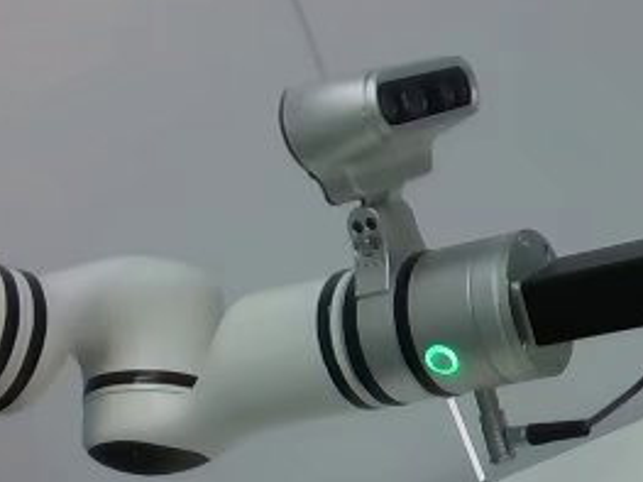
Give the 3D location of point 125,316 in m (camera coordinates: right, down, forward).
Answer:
(-0.081, 0.032, 0.637)

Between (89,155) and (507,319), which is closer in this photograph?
(507,319)

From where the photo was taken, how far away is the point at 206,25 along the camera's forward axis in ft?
2.841

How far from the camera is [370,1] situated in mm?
870

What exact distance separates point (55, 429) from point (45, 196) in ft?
0.451

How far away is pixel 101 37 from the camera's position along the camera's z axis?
0.863 meters

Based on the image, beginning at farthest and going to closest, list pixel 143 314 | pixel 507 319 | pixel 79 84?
pixel 79 84, pixel 143 314, pixel 507 319

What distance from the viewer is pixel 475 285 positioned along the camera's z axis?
1.858ft

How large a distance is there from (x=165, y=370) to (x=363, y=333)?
0.302 feet

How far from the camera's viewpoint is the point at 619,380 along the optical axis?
92.2 centimetres

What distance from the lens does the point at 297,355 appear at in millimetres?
610

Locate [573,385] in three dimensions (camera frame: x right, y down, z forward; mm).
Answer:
(158, 91, 921)

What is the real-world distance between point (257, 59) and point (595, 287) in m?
0.378

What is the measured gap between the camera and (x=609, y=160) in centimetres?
89.6

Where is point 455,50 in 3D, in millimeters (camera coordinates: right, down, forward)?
(79, -113, 879)

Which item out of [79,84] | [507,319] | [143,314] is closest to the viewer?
[507,319]

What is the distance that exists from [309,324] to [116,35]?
31.3 centimetres

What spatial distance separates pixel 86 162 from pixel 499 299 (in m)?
0.379

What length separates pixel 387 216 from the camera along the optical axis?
0.590 meters

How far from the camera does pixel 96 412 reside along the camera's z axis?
63.6 centimetres

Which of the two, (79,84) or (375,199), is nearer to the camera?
(375,199)

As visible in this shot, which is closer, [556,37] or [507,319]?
[507,319]

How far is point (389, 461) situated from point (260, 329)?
0.318 meters
